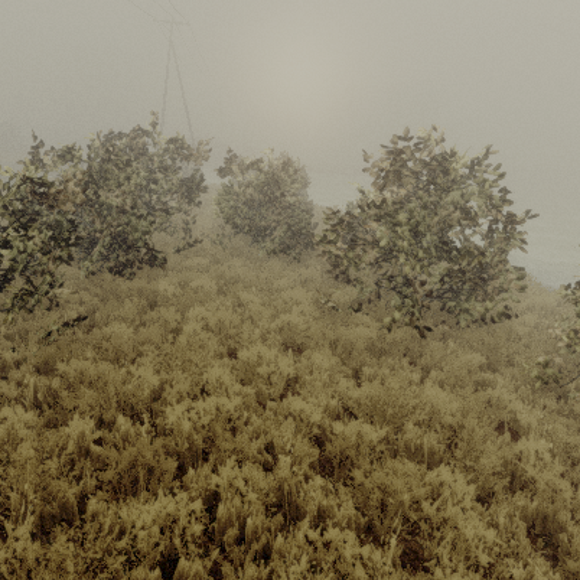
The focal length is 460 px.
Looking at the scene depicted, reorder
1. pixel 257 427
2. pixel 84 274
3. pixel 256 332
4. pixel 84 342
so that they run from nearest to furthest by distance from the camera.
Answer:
1. pixel 257 427
2. pixel 84 342
3. pixel 256 332
4. pixel 84 274

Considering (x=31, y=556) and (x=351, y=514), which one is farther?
(x=351, y=514)

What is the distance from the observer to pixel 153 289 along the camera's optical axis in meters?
8.98

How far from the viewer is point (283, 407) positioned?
20.8 feet

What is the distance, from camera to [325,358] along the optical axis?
7.33 m

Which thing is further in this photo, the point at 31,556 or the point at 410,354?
the point at 410,354

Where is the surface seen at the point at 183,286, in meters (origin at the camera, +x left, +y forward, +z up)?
(2.42, 10.19, 0.10)

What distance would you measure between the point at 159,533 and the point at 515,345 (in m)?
6.59

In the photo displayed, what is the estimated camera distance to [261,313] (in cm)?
907

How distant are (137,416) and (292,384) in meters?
2.31

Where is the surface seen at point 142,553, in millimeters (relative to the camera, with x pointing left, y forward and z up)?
(1242, 3941, -2143)

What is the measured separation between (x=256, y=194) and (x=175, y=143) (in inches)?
98.9

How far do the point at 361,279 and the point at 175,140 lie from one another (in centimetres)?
555

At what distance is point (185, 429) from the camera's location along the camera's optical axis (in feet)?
16.7

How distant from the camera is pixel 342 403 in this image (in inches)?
275

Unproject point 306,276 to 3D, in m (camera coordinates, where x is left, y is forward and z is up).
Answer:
(-0.34, 11.29, 0.37)

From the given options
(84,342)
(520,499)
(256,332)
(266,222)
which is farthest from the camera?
(266,222)

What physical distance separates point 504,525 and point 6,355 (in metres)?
6.21

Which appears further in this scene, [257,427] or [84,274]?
[84,274]

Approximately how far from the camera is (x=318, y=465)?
5565mm

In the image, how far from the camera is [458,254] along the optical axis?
814cm

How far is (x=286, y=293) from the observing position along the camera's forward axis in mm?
9579
